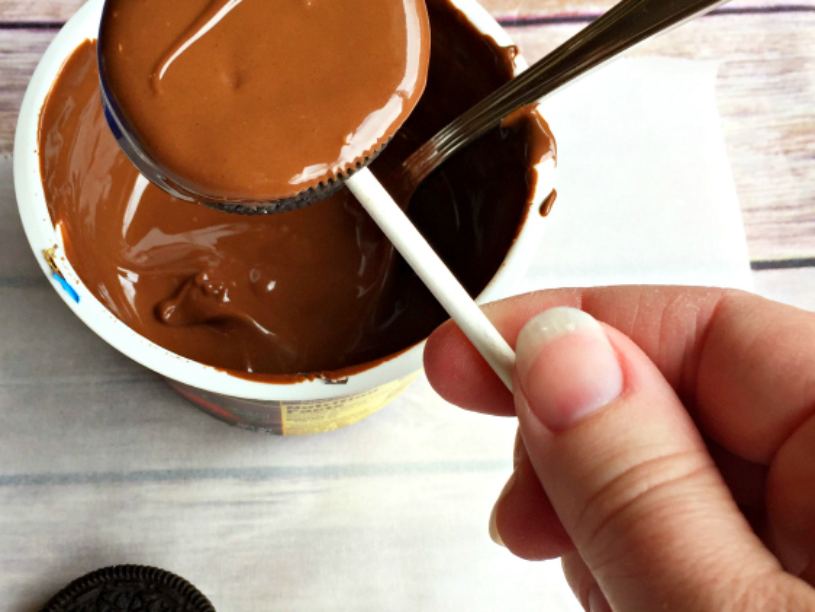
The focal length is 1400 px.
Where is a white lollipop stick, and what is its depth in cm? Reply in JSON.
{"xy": [434, 273], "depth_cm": 22.0}
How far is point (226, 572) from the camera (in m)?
0.269
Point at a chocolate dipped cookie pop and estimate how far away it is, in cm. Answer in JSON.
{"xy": [258, 44], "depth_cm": 21.0}
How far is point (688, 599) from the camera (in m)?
0.189
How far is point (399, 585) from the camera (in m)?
0.269
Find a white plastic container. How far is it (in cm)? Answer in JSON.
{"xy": [205, 379], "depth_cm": 23.0}
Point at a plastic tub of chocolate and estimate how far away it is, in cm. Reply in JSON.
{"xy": [402, 311], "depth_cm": 26.5}
